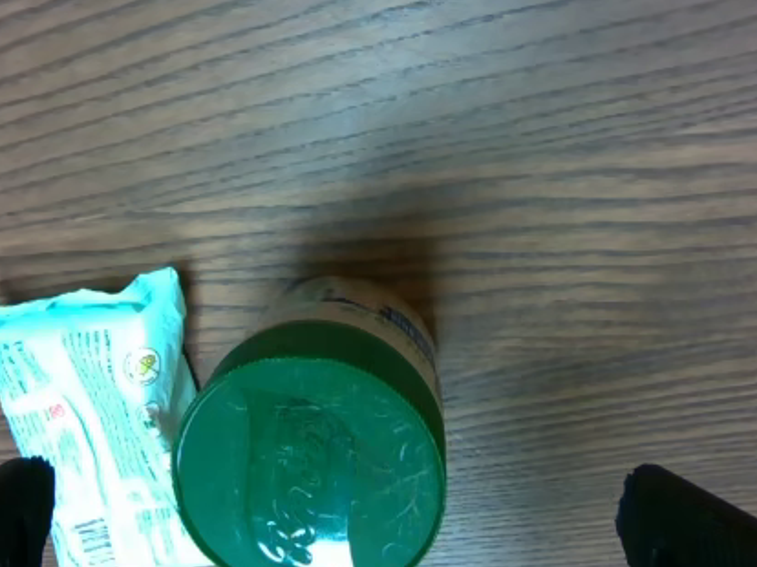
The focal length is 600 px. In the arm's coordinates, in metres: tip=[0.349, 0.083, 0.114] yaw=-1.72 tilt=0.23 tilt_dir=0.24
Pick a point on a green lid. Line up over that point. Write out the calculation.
Green lid: at (311, 480)
Going straight down, the gripper lands at: (354, 400)
Gap right in the picture: about -0.009 m
Gap up in the picture: about -0.019 m
Picture right, in the arm's axes = (cos(yaw), sin(yaw)) = (cos(-1.72), sin(-1.72)) = (-0.149, -0.989)
Picture up, in the arm's axes = (-sin(yaw), cos(yaw)) = (0.989, -0.149)
Move = gap right * picture right + gap up * picture up = -0.009 * (-0.149, -0.989) + (-0.019) * (0.989, -0.149) = (-0.017, 0.012) m
Target = tip + move = (0.349, 0.083) + (-0.017, 0.012) = (0.332, 0.095) m
Length of the move = sqrt((-0.017)^2 + 0.012^2) = 0.021 m
Already lined up (within 0.02 m)? 0.021 >= 0.02, so no
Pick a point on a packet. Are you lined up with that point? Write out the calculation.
Packet: at (83, 348)
Going straight down, the gripper lands at: (354, 400)
Gap right in the picture: about -0.096 m
Gap up in the picture: about -0.012 m (measured in the arm's xy plane; from this camera angle, the point appears above the landing spot)
Picture right, in the arm's axes = (cos(yaw), sin(yaw)) = (cos(-1.72), sin(-1.72)) = (-0.149, -0.989)
Picture up, in the arm's axes = (-sin(yaw), cos(yaw)) = (0.989, -0.149)
Move = gap right * picture right + gap up * picture up = -0.096 * (-0.149, -0.989) + (-0.012) * (0.989, -0.149) = (0.002, 0.097) m
Target = tip + move = (0.349, 0.083) + (0.002, 0.097) = (0.351, 0.180) m
Length of the move = sqrt(0.002^2 + 0.097^2) = 0.097 m
Lined up (within 0.02 m)? 0.097 >= 0.02, so no
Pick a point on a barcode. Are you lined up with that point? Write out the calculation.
Barcode: at (92, 531)
Going straight down, the gripper lands at: (354, 400)
Gap right in the picture: about -0.105 m
Gap up in the picture: about -0.091 m
Picture right, in the arm's axes = (cos(yaw), sin(yaw)) = (cos(-1.72), sin(-1.72)) = (-0.149, -0.989)
Picture up, in the arm's axes = (-sin(yaw), cos(yaw)) = (0.989, -0.149)
Move = gap right * picture right + gap up * picture up = -0.105 * (-0.149, -0.989) + (-0.091) * (0.989, -0.149) = (-0.074, 0.117) m
Target = tip + move = (0.349, 0.083) + (-0.074, 0.117) = (0.275, 0.200) m
Length of the move = sqrt((-0.074)^2 + 0.117^2) = 0.138 m
Lined up (within 0.02 m)? 0.138 >= 0.02, so no
